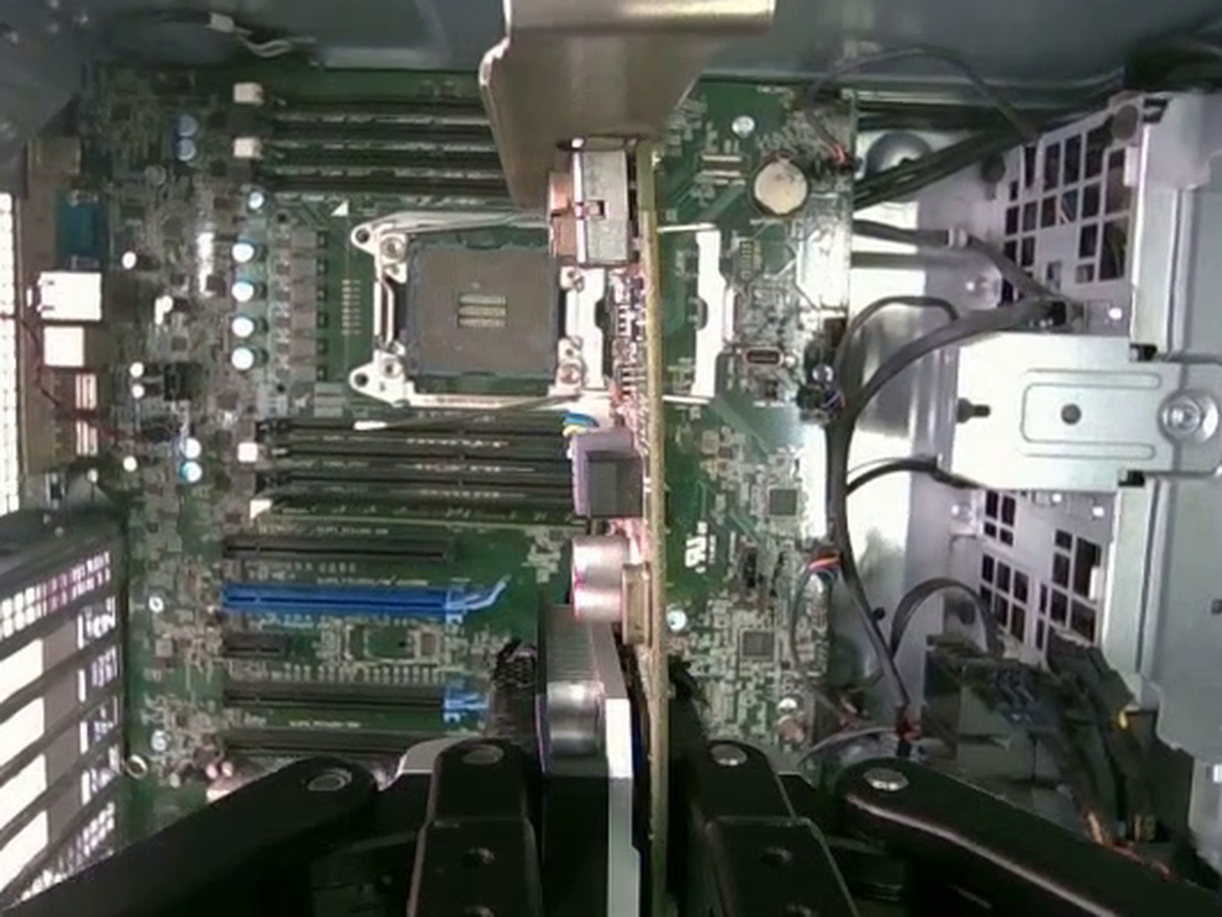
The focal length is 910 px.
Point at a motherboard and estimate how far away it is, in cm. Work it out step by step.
Pixel: (373, 394)
Edge pixels: (106, 452), (833, 382)
Span in pixels = sqrt((833 - 106)^2 + (452 - 382)^2) = 730 px
Actual span: about 28.7 cm
Distance from the camera = focal length * actual span / span in pixels = 910 * 28.7 / 730 = 35.8 cm
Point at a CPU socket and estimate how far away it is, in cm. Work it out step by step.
Pixel: (485, 325)
Edge pixels: (476, 408), (479, 215)
Span in pixels = sqrt((479 - 476)^2 + (408 - 215)^2) = 193 px
Actual span: about 7.4 cm
Distance from the camera = focal length * actual span / span in pixels = 910 * 7.4 / 193 = 34.9 cm
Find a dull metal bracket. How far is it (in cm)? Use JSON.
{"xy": [616, 8], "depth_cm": 8.7}
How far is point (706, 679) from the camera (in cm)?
36.5
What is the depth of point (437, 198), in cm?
34.9
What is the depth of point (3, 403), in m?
0.31
